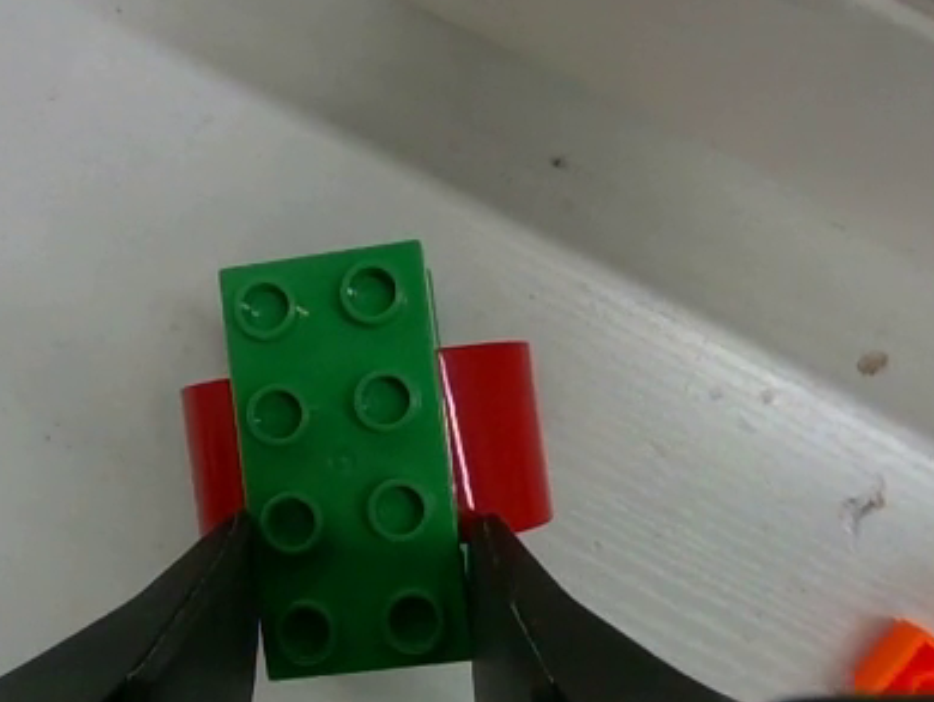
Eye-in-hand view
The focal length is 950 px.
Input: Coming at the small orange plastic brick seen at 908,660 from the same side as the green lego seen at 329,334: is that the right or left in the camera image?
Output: Left.
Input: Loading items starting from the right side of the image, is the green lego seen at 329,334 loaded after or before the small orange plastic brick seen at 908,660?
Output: After.
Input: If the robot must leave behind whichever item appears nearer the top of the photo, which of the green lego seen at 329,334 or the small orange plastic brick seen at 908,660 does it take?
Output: The small orange plastic brick.
